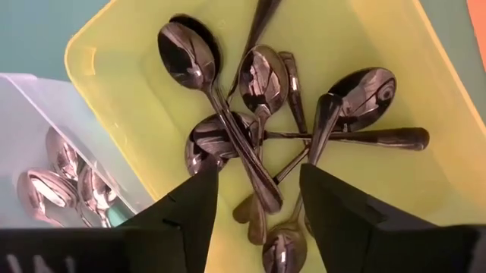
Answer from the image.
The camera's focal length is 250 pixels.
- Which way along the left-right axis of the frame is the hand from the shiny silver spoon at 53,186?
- right
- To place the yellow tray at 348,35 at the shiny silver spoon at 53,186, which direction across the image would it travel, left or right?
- left
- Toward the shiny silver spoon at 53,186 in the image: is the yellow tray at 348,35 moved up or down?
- down
